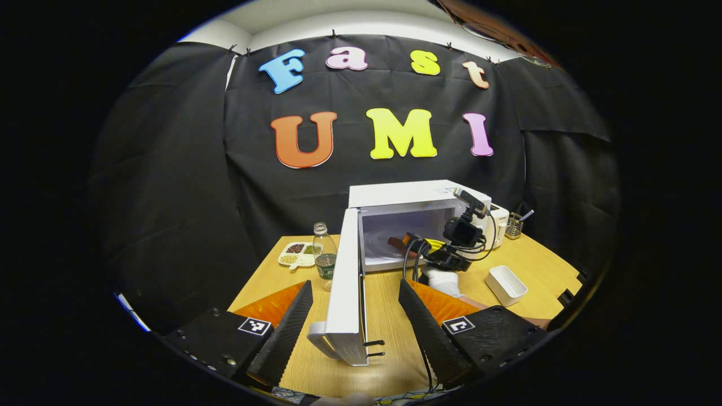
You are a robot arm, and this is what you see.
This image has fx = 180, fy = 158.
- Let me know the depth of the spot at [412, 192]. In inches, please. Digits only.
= 19.9
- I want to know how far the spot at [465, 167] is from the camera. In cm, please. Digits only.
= 81.0
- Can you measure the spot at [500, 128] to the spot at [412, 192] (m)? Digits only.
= 0.883
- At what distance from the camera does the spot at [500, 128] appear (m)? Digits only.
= 0.737
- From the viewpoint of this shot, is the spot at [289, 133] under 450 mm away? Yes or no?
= No.
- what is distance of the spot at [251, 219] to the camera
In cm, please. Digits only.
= 75.4
